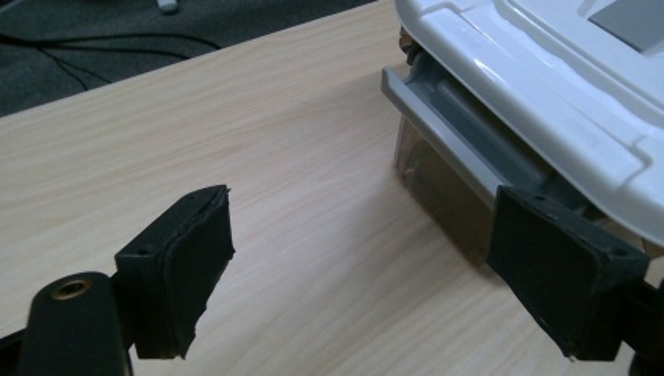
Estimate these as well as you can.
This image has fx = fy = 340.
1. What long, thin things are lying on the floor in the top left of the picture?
Black cables
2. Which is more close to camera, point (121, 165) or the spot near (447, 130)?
the spot near (447, 130)
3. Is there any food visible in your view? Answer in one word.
No
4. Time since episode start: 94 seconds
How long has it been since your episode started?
94 seconds
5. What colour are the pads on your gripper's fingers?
Black
